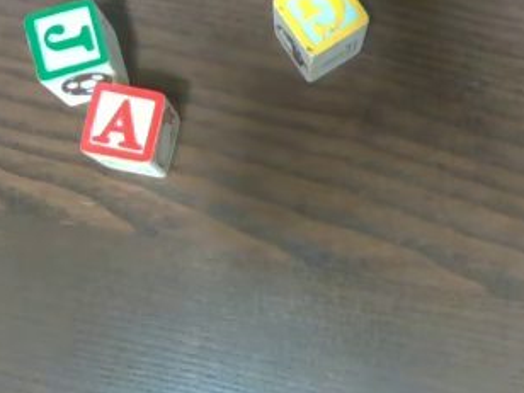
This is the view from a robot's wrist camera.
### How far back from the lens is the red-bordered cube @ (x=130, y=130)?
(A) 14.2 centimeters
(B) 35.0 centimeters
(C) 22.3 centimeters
C

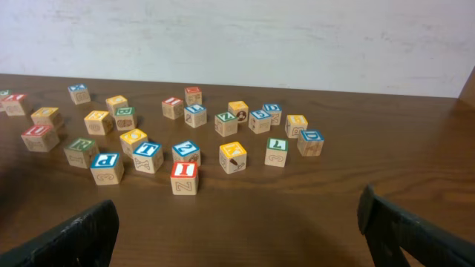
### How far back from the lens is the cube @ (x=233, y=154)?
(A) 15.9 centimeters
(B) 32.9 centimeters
B

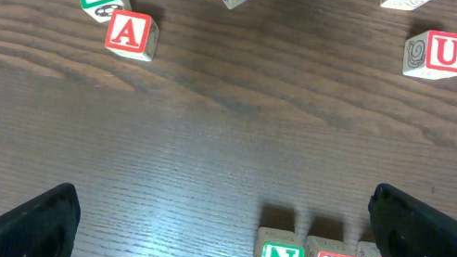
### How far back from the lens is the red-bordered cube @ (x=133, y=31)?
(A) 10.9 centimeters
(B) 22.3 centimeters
B

